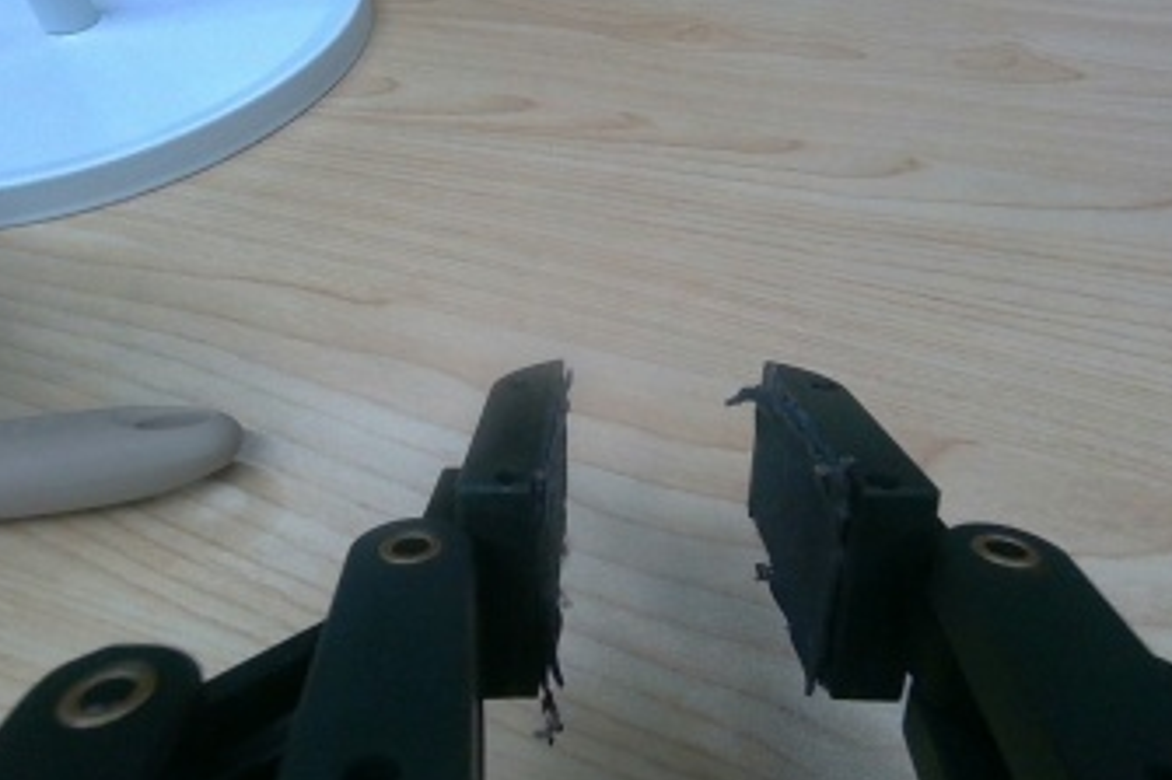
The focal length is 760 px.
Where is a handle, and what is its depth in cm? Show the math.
Position in the image: (71, 459)
Endpoints: (35, 416), (48, 513)
Size in pixels = sqrt((48 - 35)^2 + (513 - 416)^2) = 98 px
Real size ≈ 2.0 cm
Distance = focal length * real size / size in pixels = 760 * 2.0 / 98 = 15.5 cm
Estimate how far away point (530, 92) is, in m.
0.246
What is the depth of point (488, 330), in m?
0.181
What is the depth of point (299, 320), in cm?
18.6
